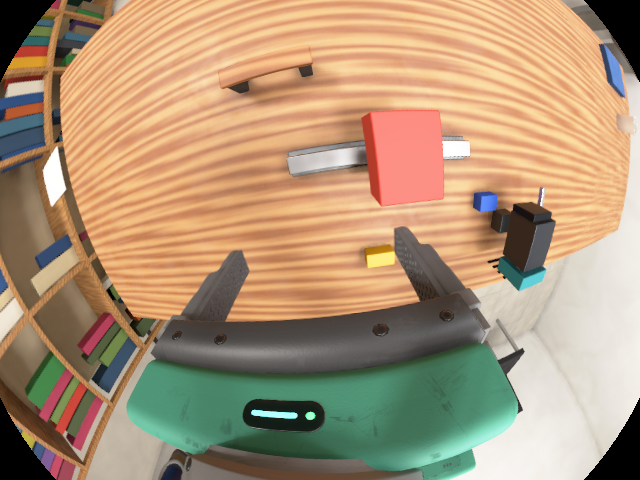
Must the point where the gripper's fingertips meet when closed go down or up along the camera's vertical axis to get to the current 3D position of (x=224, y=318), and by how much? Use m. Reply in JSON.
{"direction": "down", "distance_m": 0.038}

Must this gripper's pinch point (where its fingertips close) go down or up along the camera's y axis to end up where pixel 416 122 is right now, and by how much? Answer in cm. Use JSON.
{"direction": "up", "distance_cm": 11.4}

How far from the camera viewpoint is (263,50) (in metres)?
0.21

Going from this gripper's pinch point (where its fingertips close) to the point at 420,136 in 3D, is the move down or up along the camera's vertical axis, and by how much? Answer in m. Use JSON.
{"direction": "up", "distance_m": 0.102}

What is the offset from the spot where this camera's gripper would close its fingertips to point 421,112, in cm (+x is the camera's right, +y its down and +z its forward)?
(9.4, -12.3, 0.3)

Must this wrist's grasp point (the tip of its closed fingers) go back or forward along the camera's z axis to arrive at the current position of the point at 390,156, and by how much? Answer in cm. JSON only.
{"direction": "forward", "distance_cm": 2.4}

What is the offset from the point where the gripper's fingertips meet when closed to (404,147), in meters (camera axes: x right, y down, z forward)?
(0.078, -0.091, 0.019)

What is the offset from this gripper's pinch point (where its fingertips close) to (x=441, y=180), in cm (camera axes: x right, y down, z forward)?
(12.2, -6.6, 3.1)

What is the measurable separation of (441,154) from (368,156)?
7.6cm

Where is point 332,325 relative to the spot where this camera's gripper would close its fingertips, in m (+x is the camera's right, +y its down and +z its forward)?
(0.006, 0.018, -0.092)

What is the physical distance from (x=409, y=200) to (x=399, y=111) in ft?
0.28

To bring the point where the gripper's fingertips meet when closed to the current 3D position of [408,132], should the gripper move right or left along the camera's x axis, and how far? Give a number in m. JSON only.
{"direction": "right", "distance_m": 0.081}

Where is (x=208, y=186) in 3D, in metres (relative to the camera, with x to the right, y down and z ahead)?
(-0.176, -0.084, 0.301)

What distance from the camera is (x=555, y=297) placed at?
4.311 ft

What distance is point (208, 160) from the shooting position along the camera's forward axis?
0.927ft

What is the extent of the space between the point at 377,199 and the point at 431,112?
103mm

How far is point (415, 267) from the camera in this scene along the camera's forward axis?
0.350ft

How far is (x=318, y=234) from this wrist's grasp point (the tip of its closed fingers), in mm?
182

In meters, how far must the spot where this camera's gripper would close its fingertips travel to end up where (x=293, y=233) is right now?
0.19

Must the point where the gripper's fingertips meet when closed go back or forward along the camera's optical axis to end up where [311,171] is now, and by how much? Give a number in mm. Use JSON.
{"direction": "forward", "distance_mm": 127}
